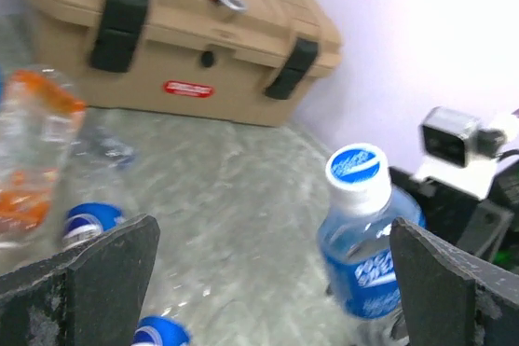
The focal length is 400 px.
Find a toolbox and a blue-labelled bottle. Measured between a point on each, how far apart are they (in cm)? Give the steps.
Toolbox: at (159, 52), depth ≈ 52.3 cm
Blue-labelled bottle: at (370, 202), depth ≈ 19.7 cm
Offset across the image ≈ 27.2 cm
Depth offset = 52.3 − 19.7 = 32.6 cm
Total distance = √(offset across the image² + depth offset²) = √(27.2² + 32.6²) = 42.5 cm
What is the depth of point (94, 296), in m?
0.103
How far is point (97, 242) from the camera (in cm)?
11.2
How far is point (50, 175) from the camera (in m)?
0.415
